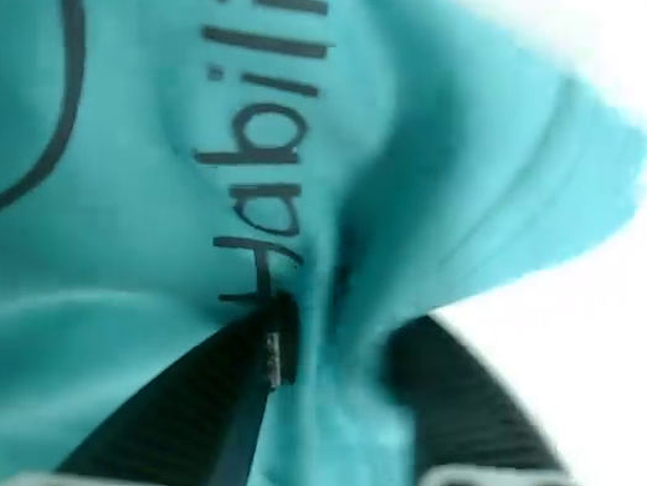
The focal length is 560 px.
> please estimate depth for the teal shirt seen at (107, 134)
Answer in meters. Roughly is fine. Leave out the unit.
0.11
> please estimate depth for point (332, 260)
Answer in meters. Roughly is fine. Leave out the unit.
0.13
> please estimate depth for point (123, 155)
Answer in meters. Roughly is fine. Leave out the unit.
0.11
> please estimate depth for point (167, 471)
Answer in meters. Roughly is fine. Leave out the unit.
0.08
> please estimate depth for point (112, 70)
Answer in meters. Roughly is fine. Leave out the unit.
0.10
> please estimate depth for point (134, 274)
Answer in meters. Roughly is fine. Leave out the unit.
0.13
